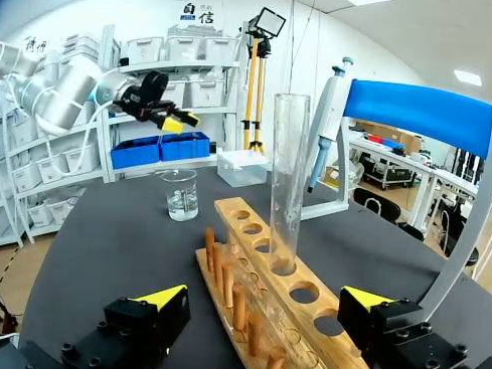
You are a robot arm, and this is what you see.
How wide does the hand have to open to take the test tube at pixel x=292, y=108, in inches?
roughly 0.7 in
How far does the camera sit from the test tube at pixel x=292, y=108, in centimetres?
10.3 cm from the camera.
